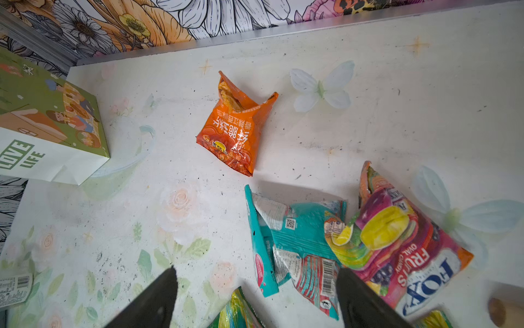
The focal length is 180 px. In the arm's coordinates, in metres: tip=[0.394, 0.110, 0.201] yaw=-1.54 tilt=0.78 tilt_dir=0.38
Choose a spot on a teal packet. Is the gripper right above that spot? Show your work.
Teal packet: pixel (293, 254)
Where the gripper would land: (290, 248)
Error right in the picture ≈ 0.004 m
Error up in the picture ≈ -0.005 m
Picture right, in the arm's axes = (cos(yaw), sin(yaw)) = (cos(-1.54), sin(-1.54)) = (0.031, -1.000)
Picture up, in the arm's axes = (-sin(yaw), cos(yaw)) = (1.000, 0.031)
Move = error right × picture right + error up × picture up = 0.004 × (0.031, -1.000) + (-0.005) × (1.000, 0.031) = (-0.005, -0.004) m
Target = tip + move = (0.394, 0.110) + (-0.005, -0.004) = (0.389, 0.106) m
Distance to move = √((-0.005)² + (-0.004)²) = 0.006 m
Lined up (within 0.02 m)? 0.006 < 0.02, so yes
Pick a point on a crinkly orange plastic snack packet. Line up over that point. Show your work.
Crinkly orange plastic snack packet: pixel (230, 133)
Where the gripper would land: (290, 248)
Error right in the picture ≈ -0.087 m
Error up in the picture ≈ 0.153 m
Picture right, in the arm's axes = (cos(yaw), sin(yaw)) = (cos(-1.54), sin(-1.54)) = (0.031, -1.000)
Picture up, in the arm's axes = (-sin(yaw), cos(yaw)) = (1.000, 0.031)
Move = error right × picture right + error up × picture up = -0.087 × (0.031, -1.000) + 0.153 × (1.000, 0.031) = (0.150, 0.092) m
Target = tip + move = (0.394, 0.110) + (0.150, 0.092) = (0.544, 0.202) m
Distance to move = √(0.150² + 0.092²) = 0.176 m
Lined up to begin with (within 0.02 m)? 0.176 ≥ 0.02, so no
